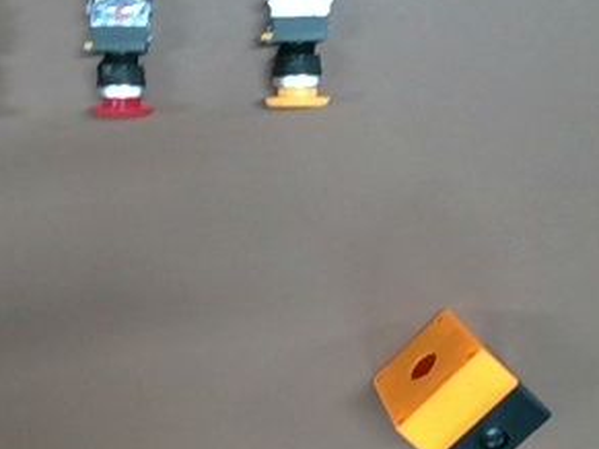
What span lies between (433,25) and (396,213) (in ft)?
0.390

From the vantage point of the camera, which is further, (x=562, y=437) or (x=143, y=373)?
(x=562, y=437)

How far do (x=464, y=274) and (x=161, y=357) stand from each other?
213 millimetres

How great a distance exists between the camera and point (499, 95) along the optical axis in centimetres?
52.7

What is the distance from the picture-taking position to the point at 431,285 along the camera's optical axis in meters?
0.551

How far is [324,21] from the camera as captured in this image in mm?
477

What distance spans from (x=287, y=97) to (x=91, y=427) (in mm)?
266

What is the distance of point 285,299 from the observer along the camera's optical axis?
54.1 cm

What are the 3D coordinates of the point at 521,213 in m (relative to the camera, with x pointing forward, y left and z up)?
(0.547, -0.144, 0.007)

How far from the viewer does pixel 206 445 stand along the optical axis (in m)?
0.560

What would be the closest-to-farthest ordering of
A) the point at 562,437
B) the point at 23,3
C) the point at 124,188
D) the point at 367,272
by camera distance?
the point at 23,3
the point at 124,188
the point at 367,272
the point at 562,437

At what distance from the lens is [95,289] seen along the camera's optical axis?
20.56 inches

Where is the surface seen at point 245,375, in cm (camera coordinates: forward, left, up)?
(55.0, 3.8, -10.5)

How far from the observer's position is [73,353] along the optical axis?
531 mm

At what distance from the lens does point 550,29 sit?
521mm

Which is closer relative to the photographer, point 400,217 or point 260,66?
point 260,66

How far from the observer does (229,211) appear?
0.522 meters

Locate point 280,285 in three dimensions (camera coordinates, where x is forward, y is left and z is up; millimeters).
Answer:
(538, 14, -41)

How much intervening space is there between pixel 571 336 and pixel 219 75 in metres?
0.301

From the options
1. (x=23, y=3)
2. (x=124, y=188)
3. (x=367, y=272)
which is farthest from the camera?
(x=367, y=272)

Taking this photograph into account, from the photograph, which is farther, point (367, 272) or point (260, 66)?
point (367, 272)

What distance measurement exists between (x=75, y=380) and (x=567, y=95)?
37.4 cm

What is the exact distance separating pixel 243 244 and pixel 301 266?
42 mm
